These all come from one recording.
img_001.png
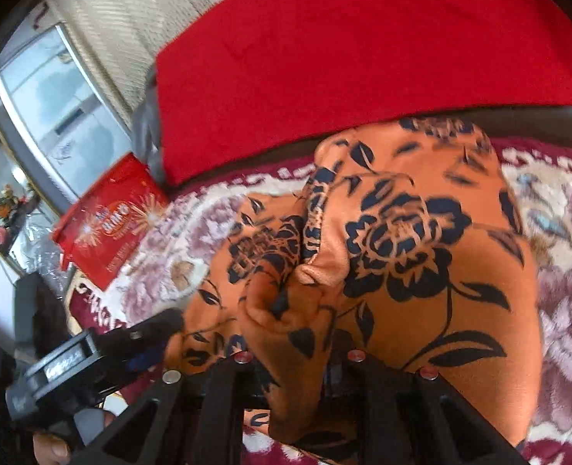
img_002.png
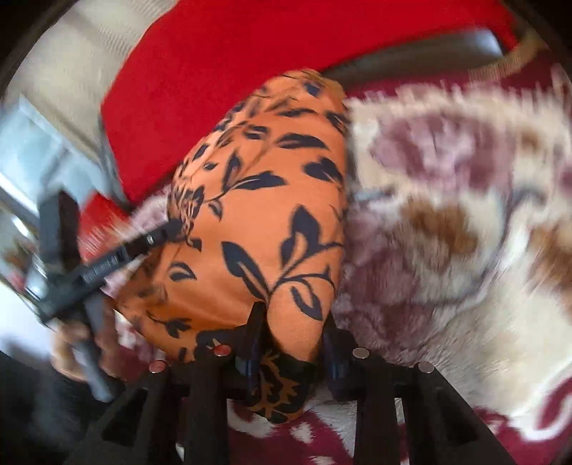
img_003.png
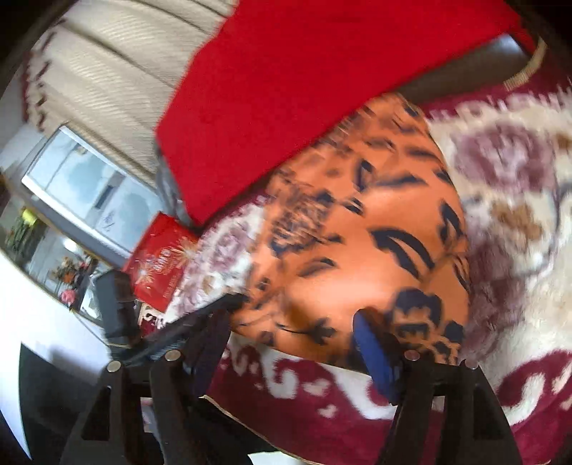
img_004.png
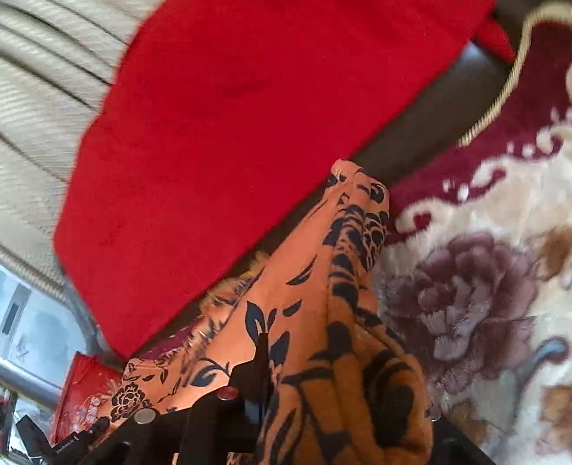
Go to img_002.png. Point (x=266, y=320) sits 10.8 cm from the camera.
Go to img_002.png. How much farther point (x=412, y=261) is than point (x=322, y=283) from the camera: 2.5 cm.
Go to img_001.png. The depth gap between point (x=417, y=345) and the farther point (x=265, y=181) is 35.2 cm.
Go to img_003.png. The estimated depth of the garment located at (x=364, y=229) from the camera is 15.3 cm.
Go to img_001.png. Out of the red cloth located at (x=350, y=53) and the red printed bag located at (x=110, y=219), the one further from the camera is the red printed bag.
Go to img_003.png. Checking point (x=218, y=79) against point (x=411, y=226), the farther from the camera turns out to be point (x=218, y=79).
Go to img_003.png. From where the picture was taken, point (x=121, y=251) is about 115.9 cm away.
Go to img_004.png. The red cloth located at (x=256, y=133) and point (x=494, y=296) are 37.9 cm apart.
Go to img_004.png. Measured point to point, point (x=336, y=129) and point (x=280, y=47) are 16.2 cm apart.
